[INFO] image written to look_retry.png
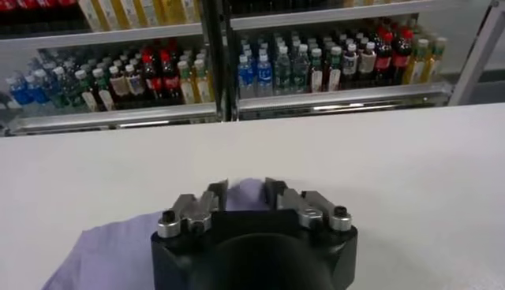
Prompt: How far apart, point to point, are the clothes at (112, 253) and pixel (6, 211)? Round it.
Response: Around 13cm.

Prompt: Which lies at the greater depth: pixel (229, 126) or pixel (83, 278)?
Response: Pixel (229, 126) is farther.

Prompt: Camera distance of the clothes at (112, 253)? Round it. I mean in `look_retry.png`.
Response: The clothes at (112, 253) sits about 20cm away.

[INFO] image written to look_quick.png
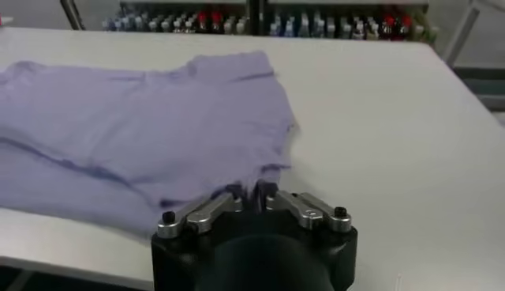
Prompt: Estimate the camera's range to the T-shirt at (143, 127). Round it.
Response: Somewhere near 39cm.

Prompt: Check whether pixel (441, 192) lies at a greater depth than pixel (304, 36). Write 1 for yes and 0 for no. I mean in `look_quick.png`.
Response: 0

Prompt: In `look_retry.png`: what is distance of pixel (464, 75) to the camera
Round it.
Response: Depth: 97cm.

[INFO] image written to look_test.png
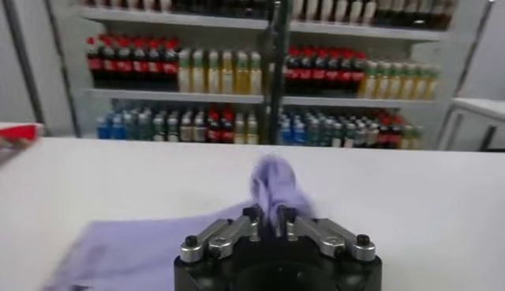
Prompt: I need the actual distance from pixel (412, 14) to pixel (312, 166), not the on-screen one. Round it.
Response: roughly 126cm

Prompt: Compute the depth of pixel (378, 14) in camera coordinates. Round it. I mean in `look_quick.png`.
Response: I'd estimate 144cm.

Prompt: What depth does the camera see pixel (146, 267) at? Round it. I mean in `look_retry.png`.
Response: I'd say 19cm.

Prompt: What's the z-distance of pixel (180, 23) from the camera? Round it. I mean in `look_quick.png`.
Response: Its depth is about 147cm.

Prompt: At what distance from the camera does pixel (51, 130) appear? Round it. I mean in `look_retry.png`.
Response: 113cm or so.

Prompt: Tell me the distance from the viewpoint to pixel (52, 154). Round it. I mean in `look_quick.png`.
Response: I'd estimate 35cm.

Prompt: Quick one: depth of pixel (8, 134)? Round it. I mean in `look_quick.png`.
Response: That's 38cm.

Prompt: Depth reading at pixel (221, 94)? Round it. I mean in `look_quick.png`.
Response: That's 45cm.

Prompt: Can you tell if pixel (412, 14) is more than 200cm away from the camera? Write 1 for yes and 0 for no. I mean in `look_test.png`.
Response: 0

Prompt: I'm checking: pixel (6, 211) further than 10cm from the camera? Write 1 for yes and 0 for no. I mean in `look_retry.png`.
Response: 1

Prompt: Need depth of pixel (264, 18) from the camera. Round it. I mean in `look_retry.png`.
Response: Around 95cm.

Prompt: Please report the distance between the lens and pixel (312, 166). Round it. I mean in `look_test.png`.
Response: It's 55cm away.

